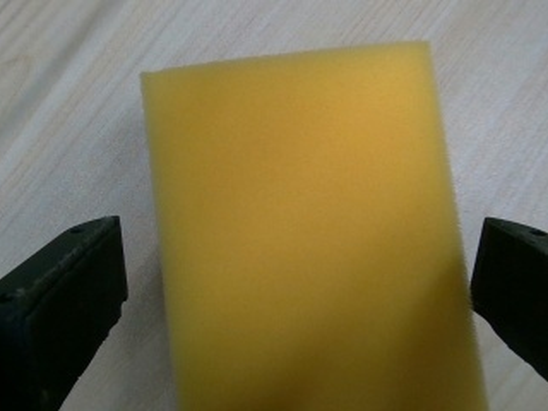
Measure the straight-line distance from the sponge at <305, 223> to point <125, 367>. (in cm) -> Approximately 7.4 cm.
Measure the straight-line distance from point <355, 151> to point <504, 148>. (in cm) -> Approximately 7.1 cm.
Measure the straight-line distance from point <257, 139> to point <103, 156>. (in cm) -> Approximately 6.0 cm.
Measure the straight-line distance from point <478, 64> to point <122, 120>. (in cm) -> Approximately 11.6 cm.
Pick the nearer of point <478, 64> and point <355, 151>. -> Point <355, 151>.
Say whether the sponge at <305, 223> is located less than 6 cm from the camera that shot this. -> No.
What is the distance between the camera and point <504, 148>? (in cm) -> Approximately 12.1 cm.
